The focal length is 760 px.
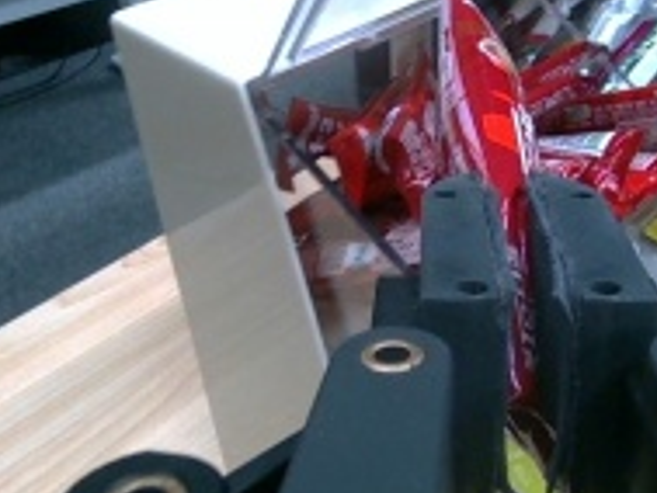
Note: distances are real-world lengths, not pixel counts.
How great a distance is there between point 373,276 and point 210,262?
0.252 ft

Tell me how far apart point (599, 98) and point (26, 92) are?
203.0 centimetres

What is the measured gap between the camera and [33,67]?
2.15 m

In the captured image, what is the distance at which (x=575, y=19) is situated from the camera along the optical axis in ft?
0.98

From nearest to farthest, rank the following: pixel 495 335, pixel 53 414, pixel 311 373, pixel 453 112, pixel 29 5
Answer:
pixel 495 335 < pixel 453 112 < pixel 311 373 < pixel 53 414 < pixel 29 5

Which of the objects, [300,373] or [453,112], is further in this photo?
[300,373]

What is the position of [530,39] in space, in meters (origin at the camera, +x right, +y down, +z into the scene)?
(0.083, -0.085, 0.298)

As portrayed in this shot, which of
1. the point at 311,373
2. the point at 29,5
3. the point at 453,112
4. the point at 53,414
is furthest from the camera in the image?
the point at 29,5

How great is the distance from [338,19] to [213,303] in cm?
12.5

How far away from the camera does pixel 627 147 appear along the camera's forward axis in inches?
8.31

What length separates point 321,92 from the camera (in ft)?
0.75

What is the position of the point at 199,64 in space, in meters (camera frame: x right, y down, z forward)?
(-0.034, -0.050, 0.208)

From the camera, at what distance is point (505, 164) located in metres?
0.11

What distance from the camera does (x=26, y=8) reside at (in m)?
1.83

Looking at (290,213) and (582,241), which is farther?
(290,213)

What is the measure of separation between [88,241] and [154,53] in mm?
1408

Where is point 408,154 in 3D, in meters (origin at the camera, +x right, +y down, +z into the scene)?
(0.022, -0.025, 0.199)

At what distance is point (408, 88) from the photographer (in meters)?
0.25

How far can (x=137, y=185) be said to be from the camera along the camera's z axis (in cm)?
170.6

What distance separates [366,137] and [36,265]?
1423 millimetres

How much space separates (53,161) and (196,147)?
166.9 cm

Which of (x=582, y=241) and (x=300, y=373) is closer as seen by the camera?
(x=582, y=241)

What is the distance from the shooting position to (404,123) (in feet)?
0.69
